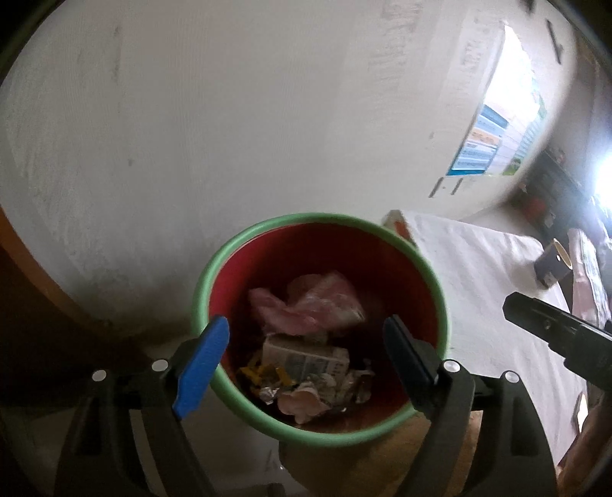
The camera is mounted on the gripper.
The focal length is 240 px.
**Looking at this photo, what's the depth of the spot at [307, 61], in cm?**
22.4 centimetres.

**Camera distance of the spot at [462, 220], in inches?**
42.6 inches.

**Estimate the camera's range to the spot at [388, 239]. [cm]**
26.1 centimetres.

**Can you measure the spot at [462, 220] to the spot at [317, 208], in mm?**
1044 millimetres.

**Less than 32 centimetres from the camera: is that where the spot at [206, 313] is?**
Yes.

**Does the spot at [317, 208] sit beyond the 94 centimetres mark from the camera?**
No.

